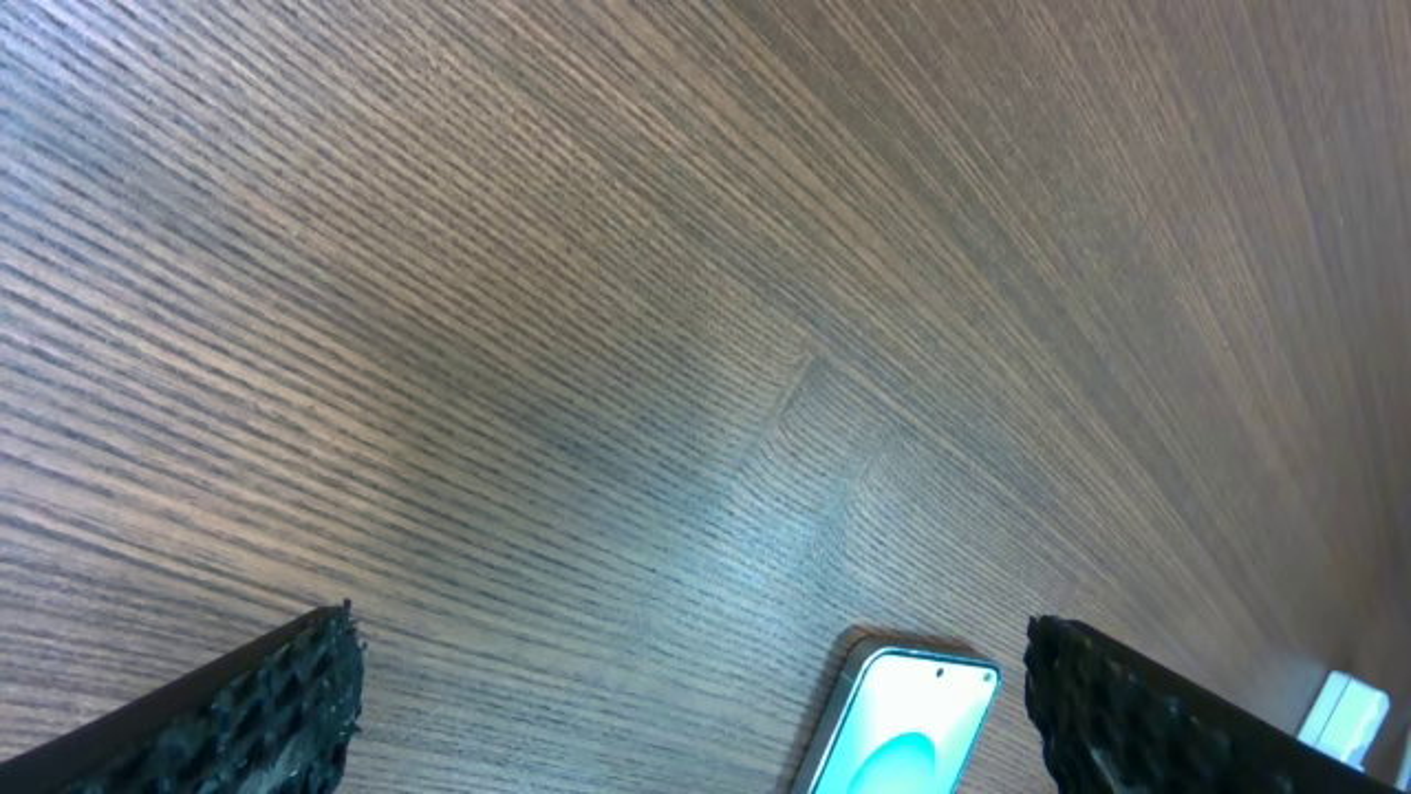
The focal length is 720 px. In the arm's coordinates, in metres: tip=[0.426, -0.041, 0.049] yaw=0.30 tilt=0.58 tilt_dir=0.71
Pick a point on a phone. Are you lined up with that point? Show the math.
Phone: pixel (913, 693)
Spot straight below the gripper: (543, 498)
Error right in the picture: about 0.111 m
Error up in the picture: about -0.082 m
Picture right, in the arm's axes = (cos(yaw), sin(yaw)) = (cos(0.30), sin(0.30)) = (0.955, 0.296)
Picture up, in the arm's axes = (-sin(yaw), cos(yaw)) = (-0.296, 0.955)
Move = error right * picture right + error up * picture up = 0.111 * (0.955, 0.296) + (-0.082) * (-0.296, 0.955) = (0.130, -0.045) m
Goal = tip + move = (0.426, -0.041) + (0.130, -0.045) = (0.556, -0.086) m
Length of the move = sqrt(0.130^2 + (-0.045)^2) = 0.138 m
Lined up (within 0.02 m)? 0.138 >= 0.02, so no
